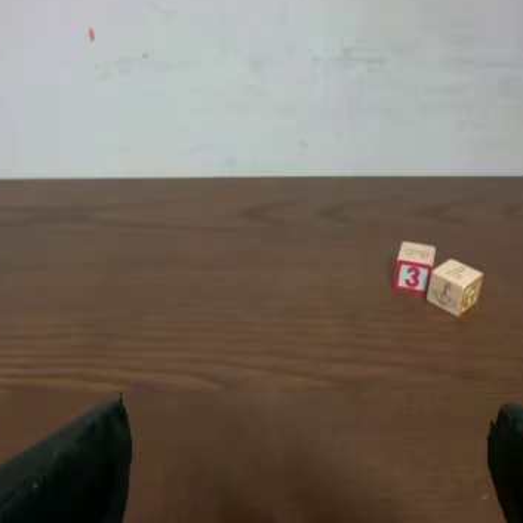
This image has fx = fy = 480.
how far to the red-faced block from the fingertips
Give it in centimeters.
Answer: Around 31.8 cm.
